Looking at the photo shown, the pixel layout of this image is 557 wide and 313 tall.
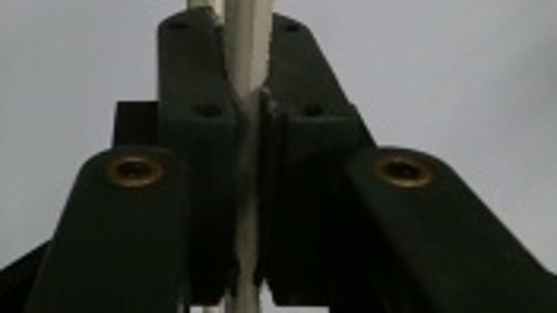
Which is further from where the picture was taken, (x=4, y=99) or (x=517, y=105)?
(x=517, y=105)

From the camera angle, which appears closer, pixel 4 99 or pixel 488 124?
pixel 4 99

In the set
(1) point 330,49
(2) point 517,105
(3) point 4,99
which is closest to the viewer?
(3) point 4,99

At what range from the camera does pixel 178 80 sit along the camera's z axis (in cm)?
9.2

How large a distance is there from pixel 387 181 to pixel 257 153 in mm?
20

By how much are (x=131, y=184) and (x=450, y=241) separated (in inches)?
1.28

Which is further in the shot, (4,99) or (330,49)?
(330,49)

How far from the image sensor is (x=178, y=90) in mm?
89

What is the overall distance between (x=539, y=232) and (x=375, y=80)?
0.356ft

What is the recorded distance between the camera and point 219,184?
0.09 meters

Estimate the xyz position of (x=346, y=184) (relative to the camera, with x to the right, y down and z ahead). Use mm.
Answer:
(7, 3, 80)

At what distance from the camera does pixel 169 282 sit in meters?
0.06

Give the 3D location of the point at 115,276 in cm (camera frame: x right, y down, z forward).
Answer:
(-1.5, 1.1, 6.1)

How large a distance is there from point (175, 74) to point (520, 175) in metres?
0.30

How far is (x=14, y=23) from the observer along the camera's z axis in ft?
0.95

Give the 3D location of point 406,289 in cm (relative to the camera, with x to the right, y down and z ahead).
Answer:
(1.1, 1.2, 6.7)

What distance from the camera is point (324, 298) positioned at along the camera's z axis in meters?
0.09

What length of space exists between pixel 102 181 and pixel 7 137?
0.22 meters

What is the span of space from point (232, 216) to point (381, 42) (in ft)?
0.93

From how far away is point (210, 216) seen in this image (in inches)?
3.42

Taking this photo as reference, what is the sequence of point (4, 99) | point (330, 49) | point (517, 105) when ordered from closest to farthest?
1. point (4, 99)
2. point (330, 49)
3. point (517, 105)

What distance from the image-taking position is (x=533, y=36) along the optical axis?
1.302ft

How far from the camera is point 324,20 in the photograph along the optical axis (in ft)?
1.14
